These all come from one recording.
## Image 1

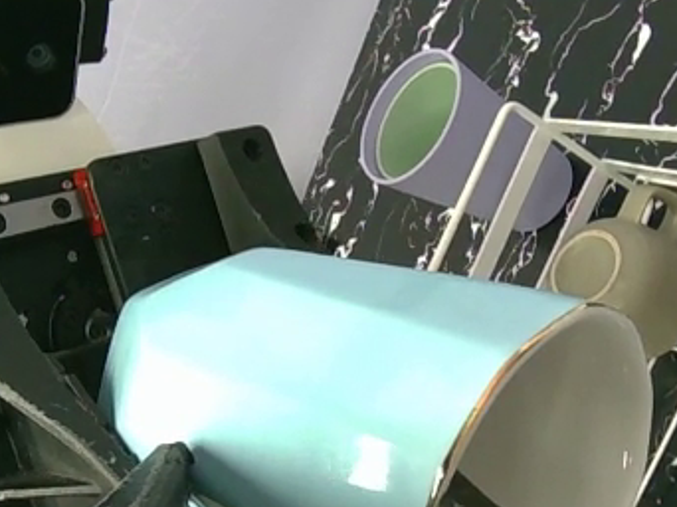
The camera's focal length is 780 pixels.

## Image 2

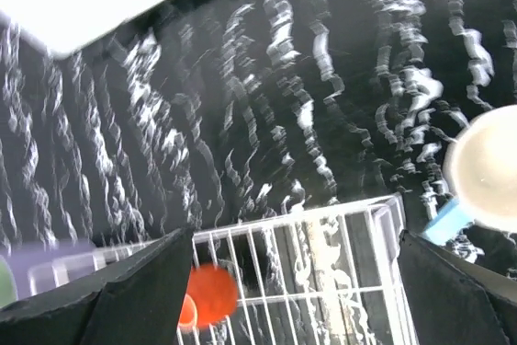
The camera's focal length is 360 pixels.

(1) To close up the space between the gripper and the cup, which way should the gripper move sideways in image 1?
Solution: Right.
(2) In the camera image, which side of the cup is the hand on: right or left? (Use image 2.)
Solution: Left.
